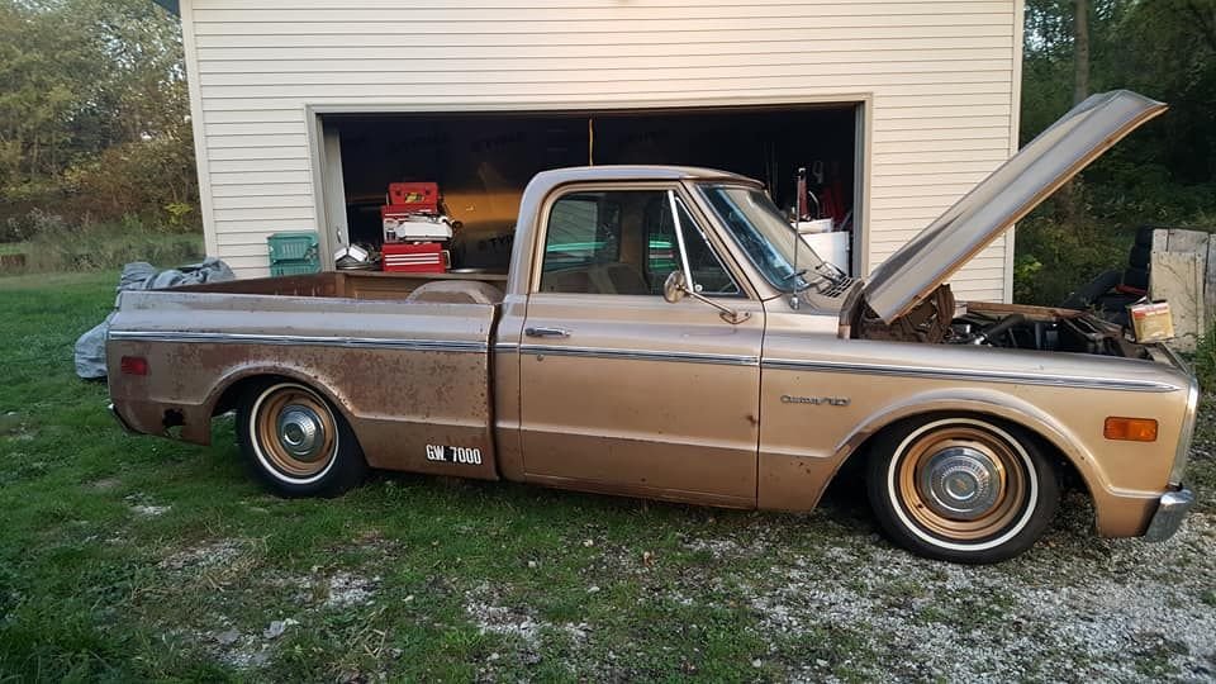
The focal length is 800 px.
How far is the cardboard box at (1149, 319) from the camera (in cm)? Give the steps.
Endpoints: (1131, 322), (1174, 322)
Actual size ≈ 19.5 cm
Apparent size = 1174 - 1131 = 43 px
Depth = focal length × actual size / apparent size = 800 × 19.5 / 43 = 362.8 cm
